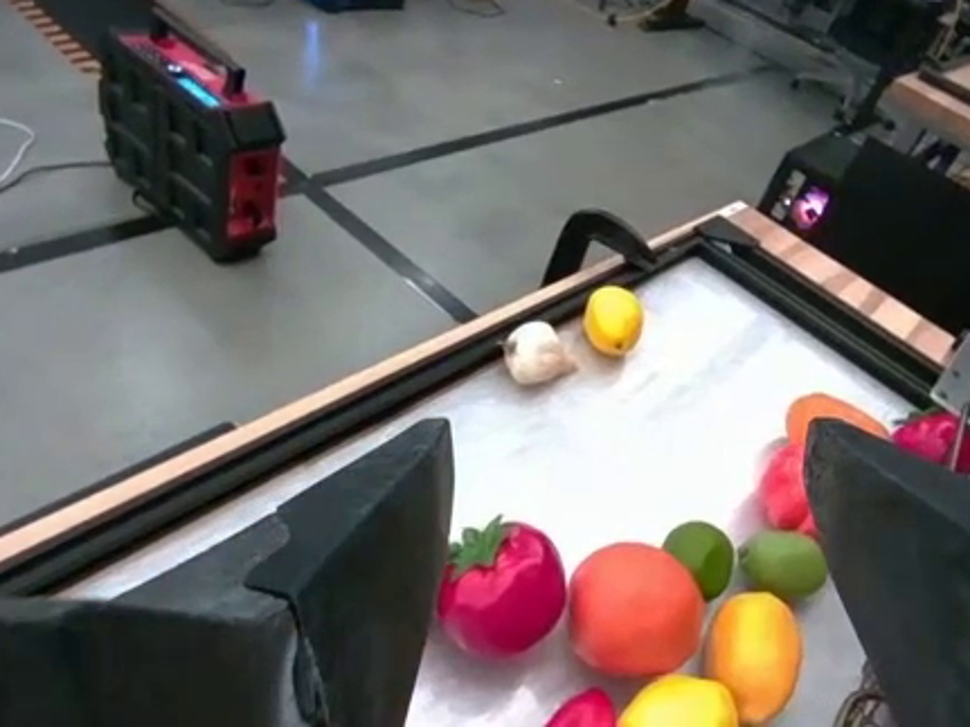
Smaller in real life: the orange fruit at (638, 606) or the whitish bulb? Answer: the whitish bulb
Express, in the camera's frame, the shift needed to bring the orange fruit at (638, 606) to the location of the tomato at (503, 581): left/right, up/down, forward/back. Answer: 7.1cm left, 1.8cm up, 1.2cm back
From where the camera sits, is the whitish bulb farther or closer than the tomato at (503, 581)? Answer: farther
